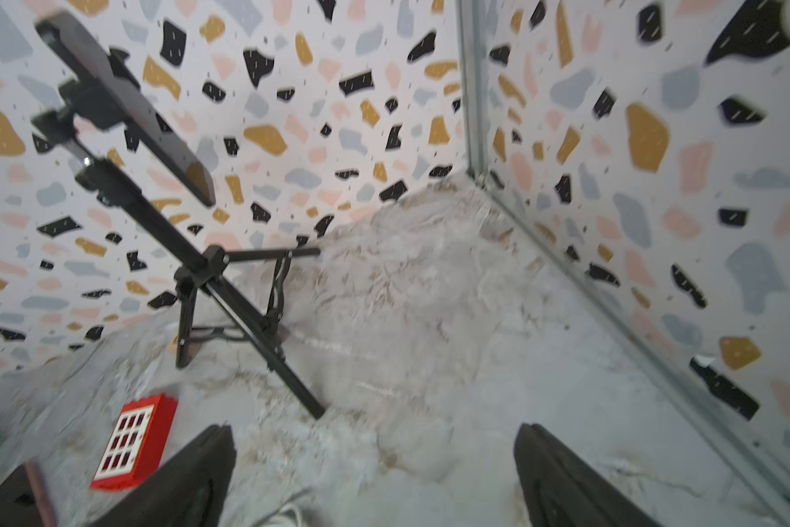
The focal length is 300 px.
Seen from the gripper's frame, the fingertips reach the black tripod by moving twenty centimetres left, nine centimetres up and eighteen centimetres forward.
